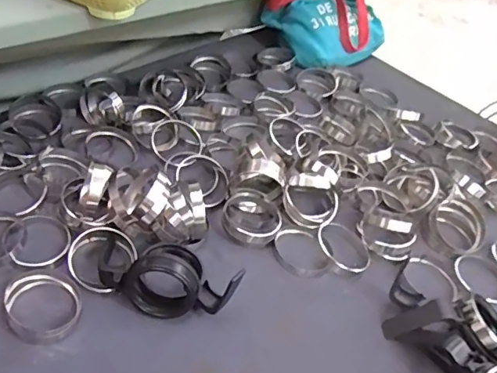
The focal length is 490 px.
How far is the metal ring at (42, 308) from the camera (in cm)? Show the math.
Edge pixels: (2, 308), (81, 308)
True size ≈ 7.9 cm
Size in pixels = 81 - 2 = 79 px
Distance = focal length × true size / size in pixels = 490 × 7.9 / 79 = 49.0 cm
